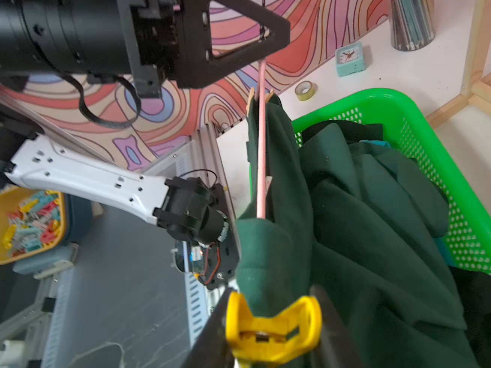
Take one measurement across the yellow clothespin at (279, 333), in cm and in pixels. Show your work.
Actual size ≈ 2.6 cm
Edge pixels: (225, 330), (320, 336)
Size in pixels = √((320 − 225)² + (336 − 330)²) = 95 px
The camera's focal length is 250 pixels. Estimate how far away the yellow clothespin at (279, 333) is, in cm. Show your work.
Depth = focal length × actual size ÷ size in pixels = 250 × 2.6 ÷ 95 = 6.8 cm
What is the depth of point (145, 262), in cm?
54.7
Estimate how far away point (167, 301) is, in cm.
47.5
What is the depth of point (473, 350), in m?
0.21
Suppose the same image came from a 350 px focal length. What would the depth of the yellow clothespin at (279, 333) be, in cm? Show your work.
Depth = focal length × actual size ÷ size in pixels = 350 × 2.6 ÷ 95 = 9.6 cm
